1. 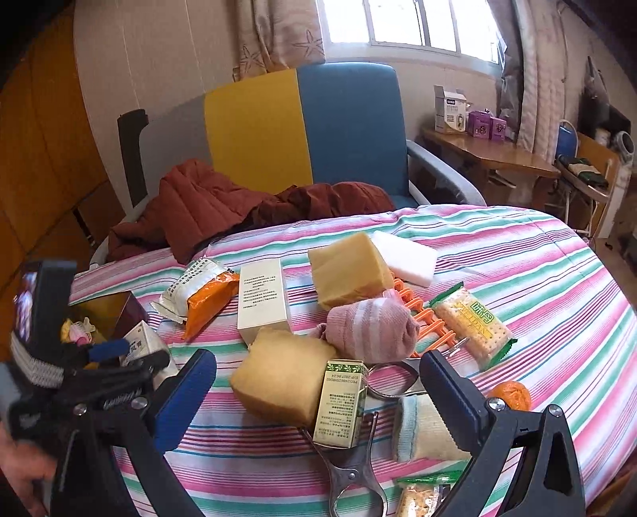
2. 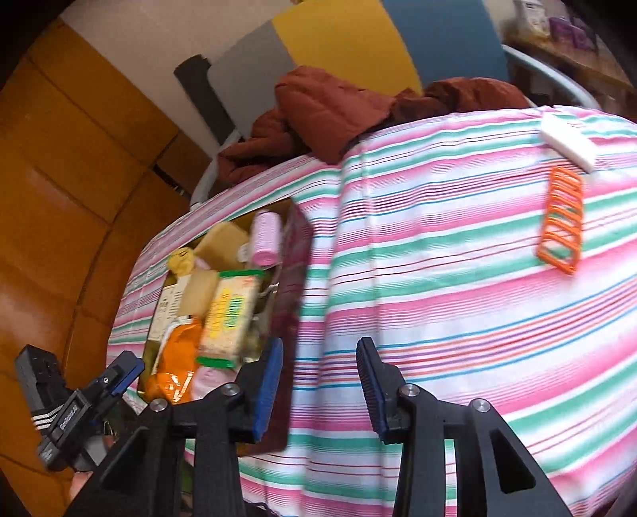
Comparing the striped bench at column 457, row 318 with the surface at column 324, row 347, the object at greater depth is the surface at column 324, row 347.
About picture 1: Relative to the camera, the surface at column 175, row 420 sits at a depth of 0.06 m.
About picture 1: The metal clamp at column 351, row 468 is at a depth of 0.14 m.
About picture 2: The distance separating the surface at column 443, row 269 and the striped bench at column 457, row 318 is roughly 0.05 m.
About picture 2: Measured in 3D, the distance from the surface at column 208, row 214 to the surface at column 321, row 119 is 0.33 m.
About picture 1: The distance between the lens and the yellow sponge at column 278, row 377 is 0.17 m.
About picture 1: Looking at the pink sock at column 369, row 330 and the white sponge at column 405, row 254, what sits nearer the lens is the pink sock.
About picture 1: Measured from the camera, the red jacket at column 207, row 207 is 0.41 m away.
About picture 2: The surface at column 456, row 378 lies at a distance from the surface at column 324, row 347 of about 0.12 m.
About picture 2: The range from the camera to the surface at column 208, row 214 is 0.51 m.
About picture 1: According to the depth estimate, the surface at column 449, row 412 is 0.07 m from the camera.
